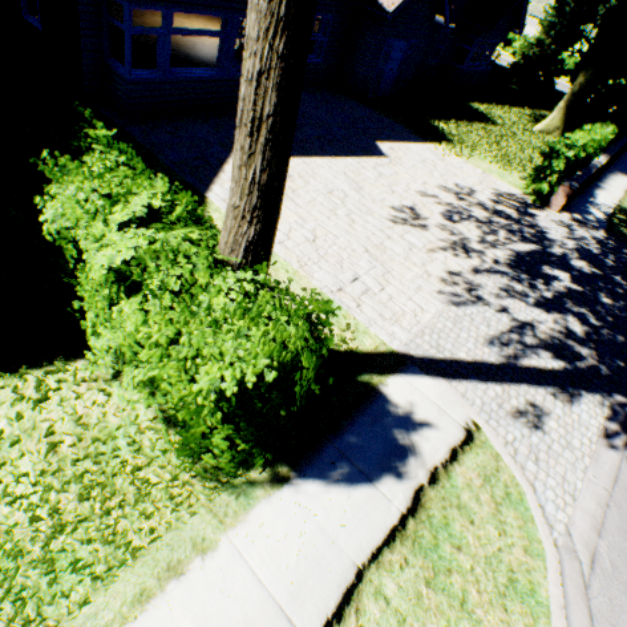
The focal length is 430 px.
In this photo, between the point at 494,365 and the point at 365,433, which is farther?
the point at 494,365

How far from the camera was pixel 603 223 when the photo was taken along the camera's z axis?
13648 mm

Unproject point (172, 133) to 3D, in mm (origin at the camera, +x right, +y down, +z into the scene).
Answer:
(-3596, -4611, 10422)

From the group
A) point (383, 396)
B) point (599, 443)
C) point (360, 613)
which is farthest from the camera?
point (599, 443)

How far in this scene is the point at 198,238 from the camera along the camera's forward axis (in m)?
4.72

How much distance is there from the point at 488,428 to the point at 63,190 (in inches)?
248

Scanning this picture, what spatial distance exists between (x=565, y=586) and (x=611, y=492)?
1.85 m

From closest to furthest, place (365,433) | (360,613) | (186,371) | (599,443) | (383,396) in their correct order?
1. (186,371)
2. (360,613)
3. (365,433)
4. (383,396)
5. (599,443)

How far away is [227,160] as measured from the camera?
10216 millimetres

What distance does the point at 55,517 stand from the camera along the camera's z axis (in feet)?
14.1

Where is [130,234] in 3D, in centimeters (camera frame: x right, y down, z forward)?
(-175, -77, 402)

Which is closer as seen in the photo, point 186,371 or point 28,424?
point 186,371

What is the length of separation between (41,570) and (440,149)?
50.6 ft

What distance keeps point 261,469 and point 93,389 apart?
2.26 meters

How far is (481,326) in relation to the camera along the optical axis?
8203 mm

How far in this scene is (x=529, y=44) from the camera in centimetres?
2526

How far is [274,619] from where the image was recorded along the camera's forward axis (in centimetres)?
417

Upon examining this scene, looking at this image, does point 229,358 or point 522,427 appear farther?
point 522,427

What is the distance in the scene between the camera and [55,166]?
15.4ft

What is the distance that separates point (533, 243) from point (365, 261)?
5.60 meters

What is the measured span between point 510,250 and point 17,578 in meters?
11.0

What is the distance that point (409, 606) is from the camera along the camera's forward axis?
455 centimetres

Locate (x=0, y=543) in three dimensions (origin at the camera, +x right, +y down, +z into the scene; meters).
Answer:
(-2.82, 2.05, 4.03)
